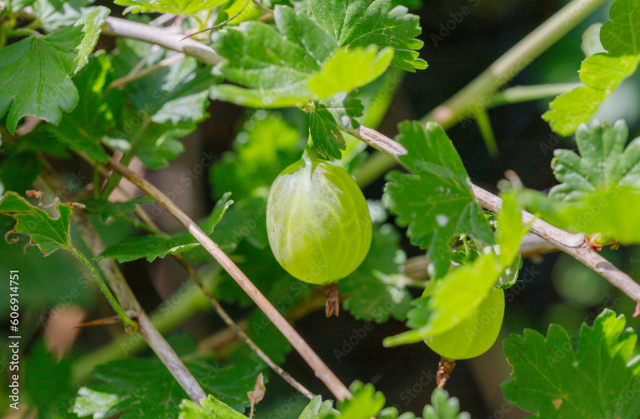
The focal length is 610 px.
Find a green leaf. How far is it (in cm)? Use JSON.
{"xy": [434, 194], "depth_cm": 10.6}
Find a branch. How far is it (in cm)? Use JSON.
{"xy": [241, 282], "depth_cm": 10.6}
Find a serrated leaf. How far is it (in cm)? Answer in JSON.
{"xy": [290, 63], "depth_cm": 9.8}
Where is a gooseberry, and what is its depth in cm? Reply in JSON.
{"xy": [317, 222], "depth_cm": 10.8}
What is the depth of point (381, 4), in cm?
11.0
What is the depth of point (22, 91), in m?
0.12
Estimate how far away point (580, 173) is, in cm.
11.6
